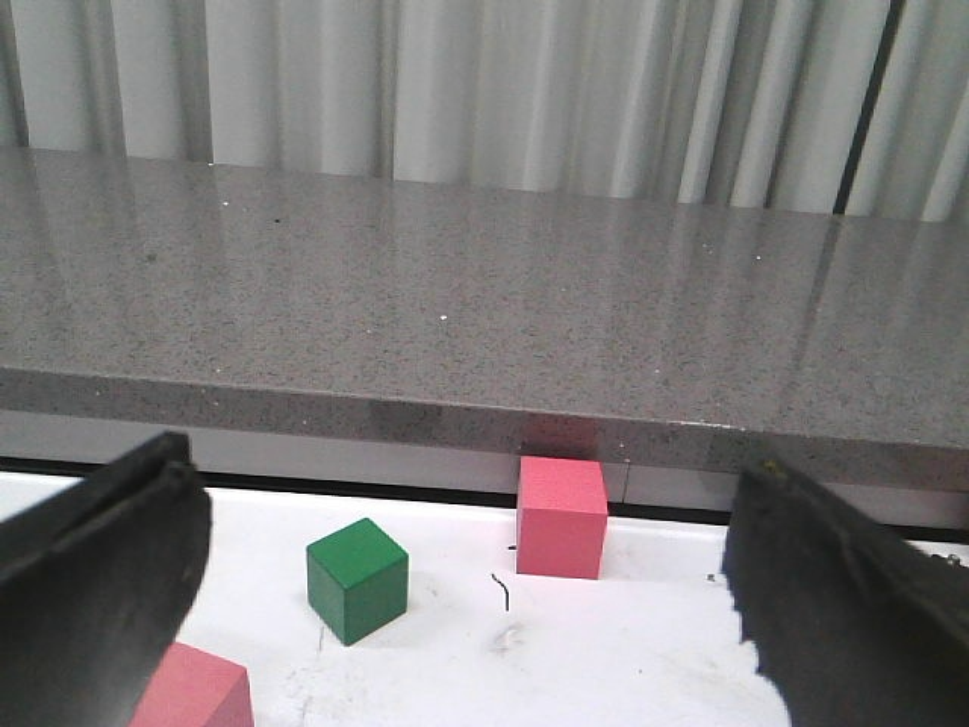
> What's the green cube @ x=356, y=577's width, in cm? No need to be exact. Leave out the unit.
7
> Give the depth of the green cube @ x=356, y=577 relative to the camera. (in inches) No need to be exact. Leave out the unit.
18
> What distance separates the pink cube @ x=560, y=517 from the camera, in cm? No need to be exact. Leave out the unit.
51
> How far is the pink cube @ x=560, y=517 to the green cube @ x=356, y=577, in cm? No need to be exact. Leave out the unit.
14
